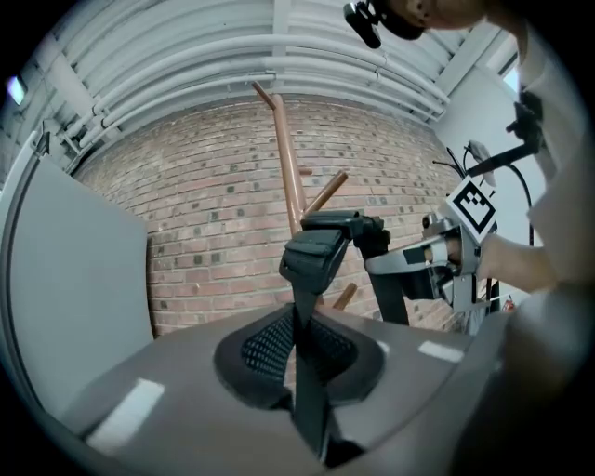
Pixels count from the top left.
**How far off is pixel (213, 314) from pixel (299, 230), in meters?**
0.509 m

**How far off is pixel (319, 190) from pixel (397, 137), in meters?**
0.959 m

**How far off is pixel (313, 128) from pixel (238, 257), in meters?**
0.832 m

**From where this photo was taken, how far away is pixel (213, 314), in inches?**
17.7 in

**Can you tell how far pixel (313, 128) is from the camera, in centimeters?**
71.9 cm

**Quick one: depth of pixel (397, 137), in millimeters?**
845 mm

